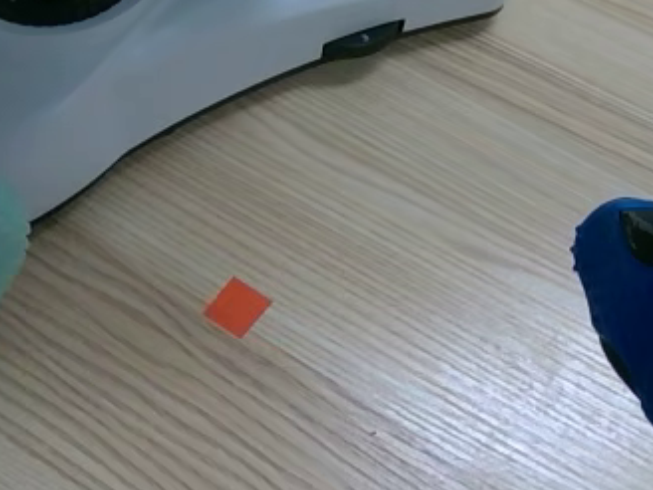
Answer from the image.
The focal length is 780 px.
distance between the point at (164, 487) and the point at (377, 130) (cm): 17.6
the point at (263, 192) depth estimate (cm): 33.4
spatial distance the point at (263, 192) to the point at (472, 64) (cm): 12.7
true distance the point at (120, 371) to the point at (311, 22) (cm): 16.2
viewer distance to the point at (311, 22) (cm): 33.1
the point at (377, 130) camera range (cm): 35.5
